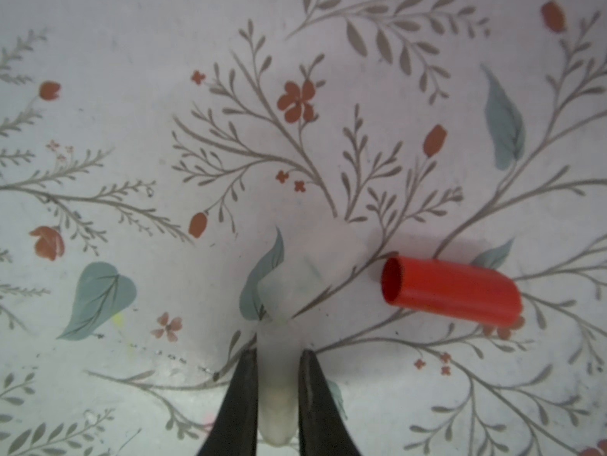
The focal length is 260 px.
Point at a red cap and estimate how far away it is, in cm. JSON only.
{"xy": [440, 287], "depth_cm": 8.1}
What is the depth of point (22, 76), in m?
0.08
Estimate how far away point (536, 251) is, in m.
0.09
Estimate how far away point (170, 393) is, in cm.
9.9
